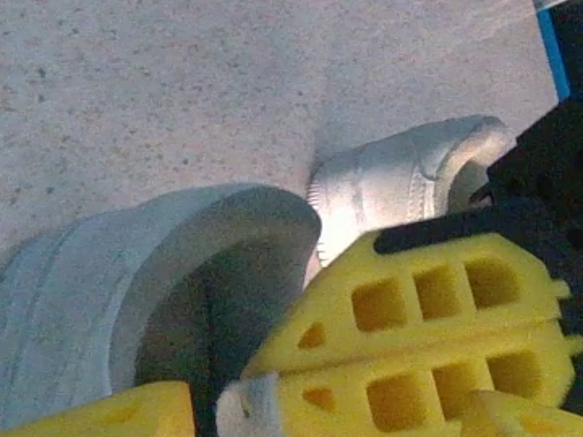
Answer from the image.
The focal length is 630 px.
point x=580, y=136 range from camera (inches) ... 5.5
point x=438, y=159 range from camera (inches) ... 12.7
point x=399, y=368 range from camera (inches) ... 4.8
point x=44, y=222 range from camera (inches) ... 10.2
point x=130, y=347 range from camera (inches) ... 6.8
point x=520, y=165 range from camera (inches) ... 6.4
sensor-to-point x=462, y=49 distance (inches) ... 23.5
